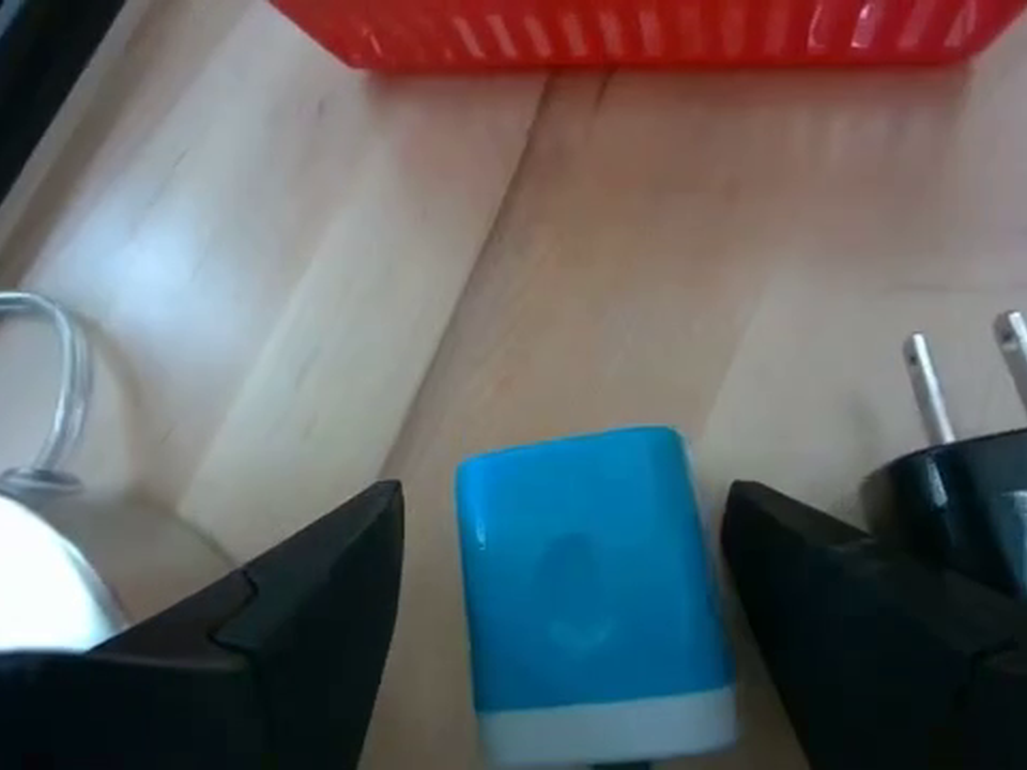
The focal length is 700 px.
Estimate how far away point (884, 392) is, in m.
0.113
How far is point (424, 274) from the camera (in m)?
0.140
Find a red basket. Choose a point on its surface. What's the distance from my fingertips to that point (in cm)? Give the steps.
Where the fingertips would meet: pixel (570, 513), depth ≈ 11.0 cm
Red basket: pixel (437, 35), depth ≈ 13.4 cm
Ahead = object depth - fingertip depth = 13.4 - 11.0 = 2.4 cm
Right of the fingertips ≈ -2.4 cm
Down from the fingertips ≈ -8.8 cm
Distance = √(ahead² + right² + down²) = √(2.4² + (-2.4)² + (-8.8)²) = 9.4 cm
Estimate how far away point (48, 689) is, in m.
0.035
